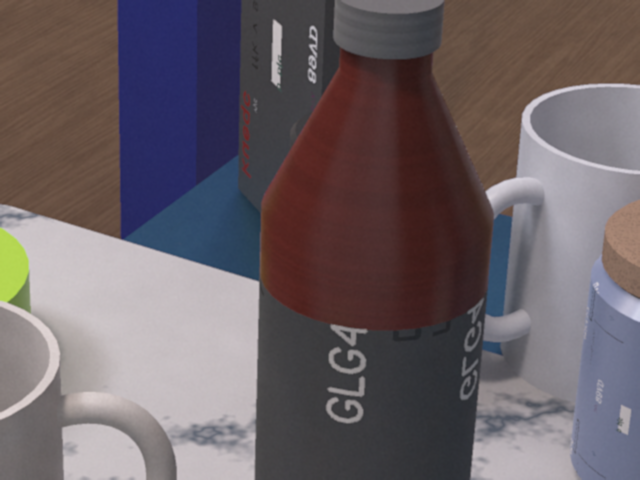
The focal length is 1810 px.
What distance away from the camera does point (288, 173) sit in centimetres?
51.3

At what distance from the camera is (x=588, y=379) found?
25.36 inches

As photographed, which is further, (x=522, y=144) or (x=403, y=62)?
(x=522, y=144)

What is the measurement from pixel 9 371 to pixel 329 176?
0.525ft

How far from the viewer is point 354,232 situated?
1.628 ft

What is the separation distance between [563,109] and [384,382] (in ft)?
0.85

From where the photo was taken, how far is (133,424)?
22.25 inches

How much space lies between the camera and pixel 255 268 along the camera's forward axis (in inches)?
32.03

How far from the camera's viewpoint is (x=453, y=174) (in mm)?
504

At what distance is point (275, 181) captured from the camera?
1.708 ft

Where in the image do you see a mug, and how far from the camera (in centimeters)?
[562,224], 68.9 centimeters

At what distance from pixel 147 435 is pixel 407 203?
12.7 centimetres

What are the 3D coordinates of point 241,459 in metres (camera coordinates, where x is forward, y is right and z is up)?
(0.673, -0.029, -0.082)

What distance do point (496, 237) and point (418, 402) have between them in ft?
1.11

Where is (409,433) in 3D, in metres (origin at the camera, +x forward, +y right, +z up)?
(0.523, 0.026, -0.056)

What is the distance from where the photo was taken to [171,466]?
1.884 feet

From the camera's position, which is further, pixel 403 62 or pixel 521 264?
pixel 521 264

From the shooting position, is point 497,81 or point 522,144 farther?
point 497,81
